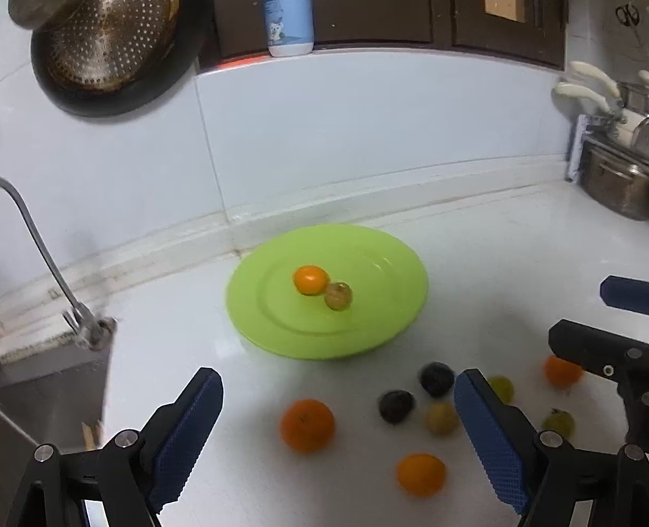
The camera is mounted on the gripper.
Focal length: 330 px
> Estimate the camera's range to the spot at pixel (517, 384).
Approximately 23.8 cm.
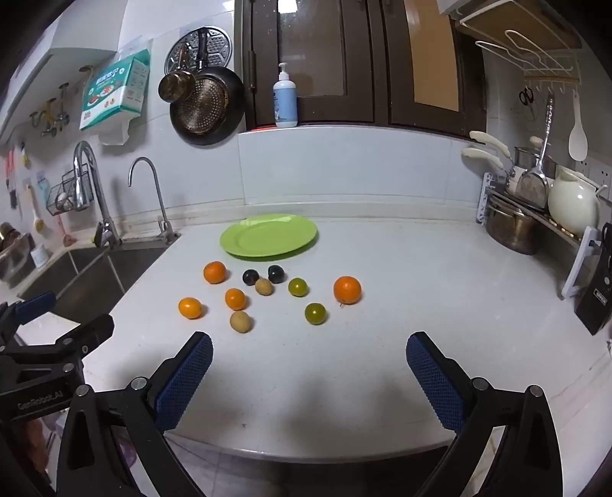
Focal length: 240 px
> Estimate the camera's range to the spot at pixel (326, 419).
Approximately 18.9 cm.
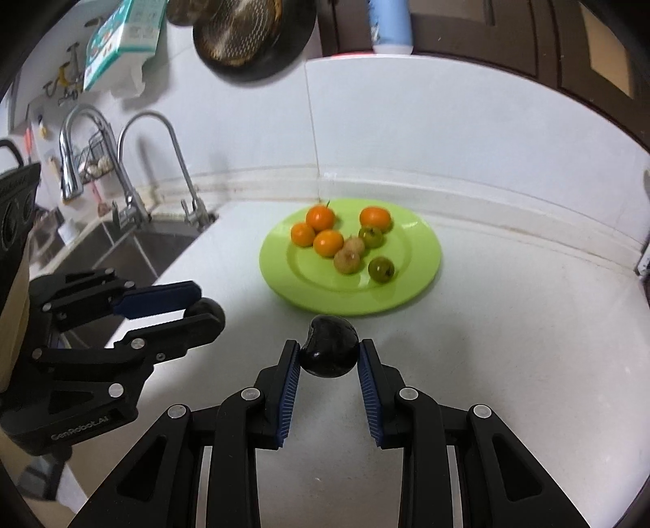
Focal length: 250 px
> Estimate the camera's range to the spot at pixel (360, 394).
Approximately 18.5 cm.
